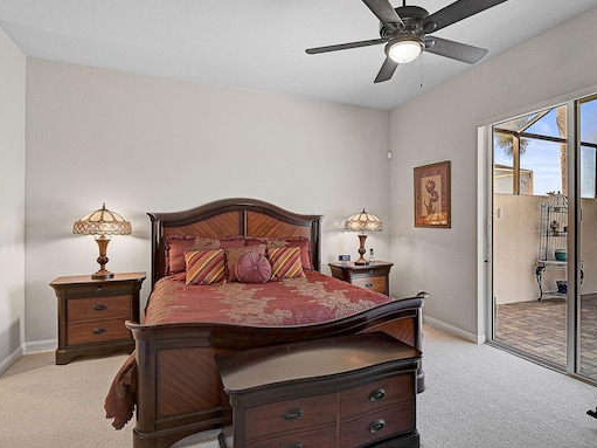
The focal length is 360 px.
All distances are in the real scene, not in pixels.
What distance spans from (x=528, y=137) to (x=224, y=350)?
4.30 m

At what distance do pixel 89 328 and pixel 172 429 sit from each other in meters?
1.88

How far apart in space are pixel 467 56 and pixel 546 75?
124cm

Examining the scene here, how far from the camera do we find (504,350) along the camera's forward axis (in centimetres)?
364

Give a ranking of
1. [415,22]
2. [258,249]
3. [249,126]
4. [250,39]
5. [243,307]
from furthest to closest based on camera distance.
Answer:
[249,126], [258,249], [250,39], [243,307], [415,22]

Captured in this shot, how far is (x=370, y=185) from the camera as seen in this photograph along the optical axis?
17.5 ft

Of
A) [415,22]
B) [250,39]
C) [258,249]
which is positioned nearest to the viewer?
[415,22]

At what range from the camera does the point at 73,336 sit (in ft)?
11.8

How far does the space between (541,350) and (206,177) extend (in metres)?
4.17

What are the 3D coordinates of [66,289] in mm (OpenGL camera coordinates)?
(-2170, -613, -3558)

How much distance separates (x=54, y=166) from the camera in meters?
3.98

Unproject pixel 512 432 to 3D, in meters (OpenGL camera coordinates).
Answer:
(1.37, -1.33, -2.24)

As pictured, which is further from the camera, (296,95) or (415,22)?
(296,95)

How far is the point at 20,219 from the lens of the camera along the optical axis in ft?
12.4

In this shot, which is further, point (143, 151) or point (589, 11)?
point (143, 151)

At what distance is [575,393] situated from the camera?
8.80 ft

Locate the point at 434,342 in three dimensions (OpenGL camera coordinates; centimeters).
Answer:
(152, -132, -395)

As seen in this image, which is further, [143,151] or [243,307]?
[143,151]

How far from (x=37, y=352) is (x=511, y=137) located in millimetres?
5856

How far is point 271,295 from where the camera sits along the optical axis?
3055 millimetres

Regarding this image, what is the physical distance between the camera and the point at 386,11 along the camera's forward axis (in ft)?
6.55

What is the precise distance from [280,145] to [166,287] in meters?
2.37

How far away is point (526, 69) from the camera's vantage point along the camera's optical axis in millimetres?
3294
